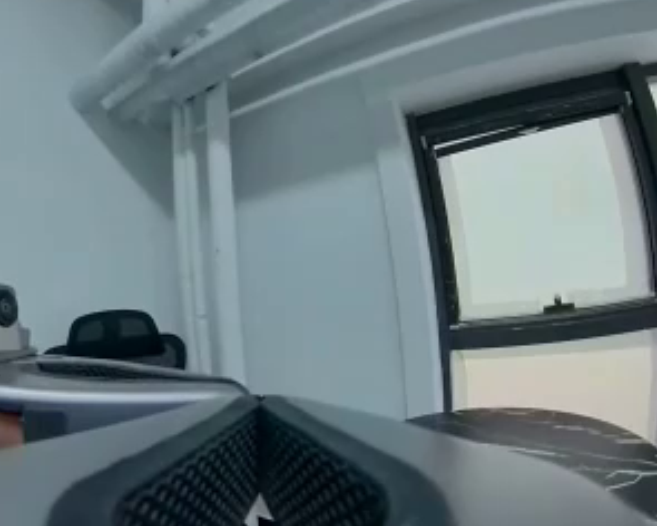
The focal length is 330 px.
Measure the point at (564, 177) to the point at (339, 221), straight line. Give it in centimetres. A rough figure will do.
About 87 cm.

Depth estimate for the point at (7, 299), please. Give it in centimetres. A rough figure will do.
About 12 cm.

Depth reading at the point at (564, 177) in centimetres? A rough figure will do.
About 116 cm.

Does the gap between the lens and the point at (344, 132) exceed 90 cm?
Yes.

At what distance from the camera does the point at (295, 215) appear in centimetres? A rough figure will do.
About 122 cm.

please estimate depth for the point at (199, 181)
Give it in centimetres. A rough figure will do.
About 117 cm.

